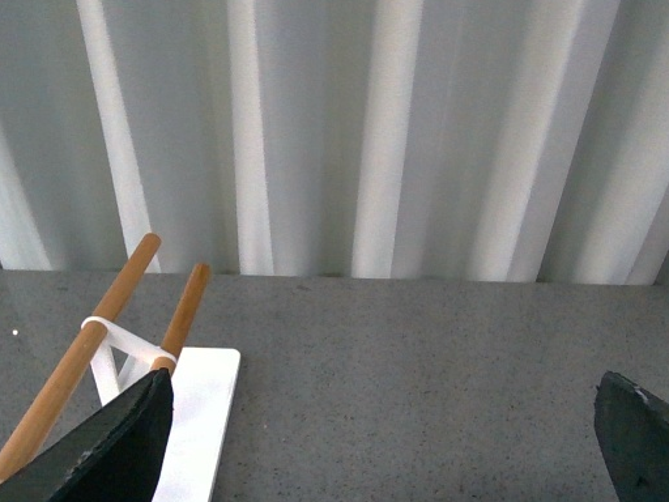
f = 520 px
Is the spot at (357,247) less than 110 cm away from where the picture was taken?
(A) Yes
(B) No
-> (A) Yes
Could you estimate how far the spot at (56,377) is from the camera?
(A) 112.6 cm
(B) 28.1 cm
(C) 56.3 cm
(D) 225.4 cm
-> (B) 28.1 cm
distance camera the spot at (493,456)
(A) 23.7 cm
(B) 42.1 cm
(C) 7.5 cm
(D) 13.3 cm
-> (B) 42.1 cm
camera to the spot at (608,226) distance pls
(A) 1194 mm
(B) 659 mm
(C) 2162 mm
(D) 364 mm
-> (B) 659 mm
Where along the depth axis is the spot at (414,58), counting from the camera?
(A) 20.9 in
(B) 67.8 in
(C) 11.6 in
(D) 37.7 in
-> (A) 20.9 in
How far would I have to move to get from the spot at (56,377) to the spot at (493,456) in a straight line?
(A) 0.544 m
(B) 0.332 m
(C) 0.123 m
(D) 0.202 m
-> (B) 0.332 m
